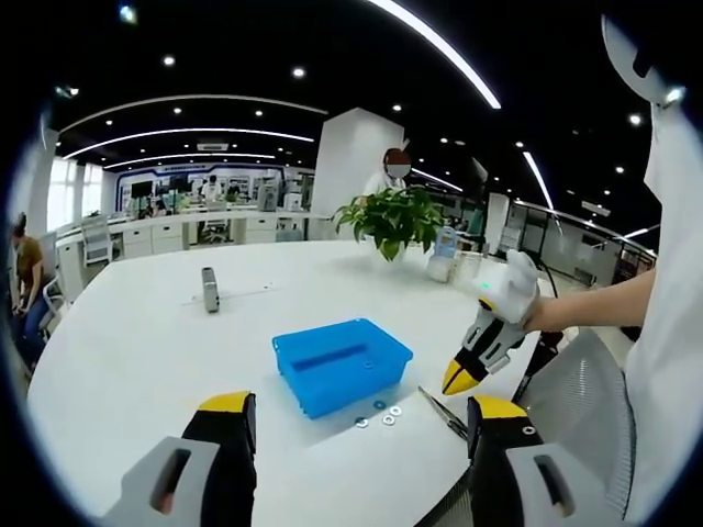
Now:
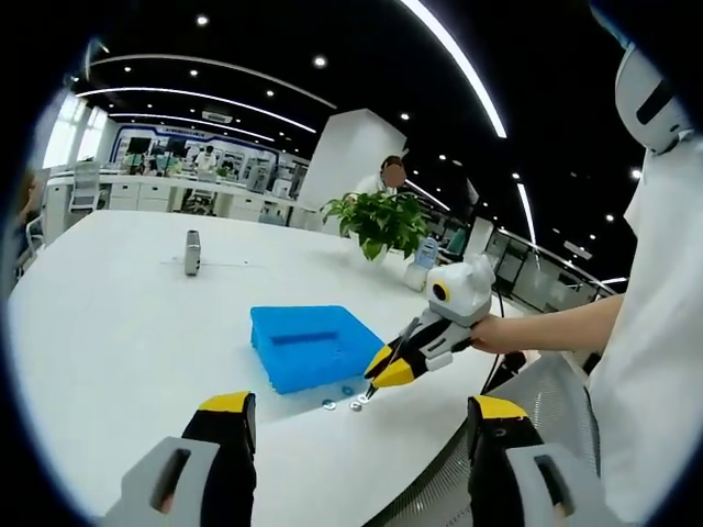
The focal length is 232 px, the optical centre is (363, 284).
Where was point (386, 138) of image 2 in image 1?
[383, 133]
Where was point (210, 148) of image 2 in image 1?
[213, 178]
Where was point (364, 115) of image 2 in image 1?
[356, 115]
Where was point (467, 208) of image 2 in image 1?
[479, 186]
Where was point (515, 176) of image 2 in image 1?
[519, 145]
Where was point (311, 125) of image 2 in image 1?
[307, 135]
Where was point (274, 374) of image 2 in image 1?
[304, 400]
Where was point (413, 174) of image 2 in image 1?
[419, 162]
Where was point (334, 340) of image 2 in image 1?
[362, 354]
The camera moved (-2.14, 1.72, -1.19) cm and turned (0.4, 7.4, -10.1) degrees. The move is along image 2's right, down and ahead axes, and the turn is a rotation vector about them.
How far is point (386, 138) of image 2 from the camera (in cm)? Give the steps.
Match in image 1: (383, 133)
Lens distortion: too large to triangulate
Depth by eye: about 280.3 cm
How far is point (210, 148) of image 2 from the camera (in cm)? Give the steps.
Match in image 1: (213, 178)
Lens distortion: too large to triangulate
Depth by eye: about 355.9 cm
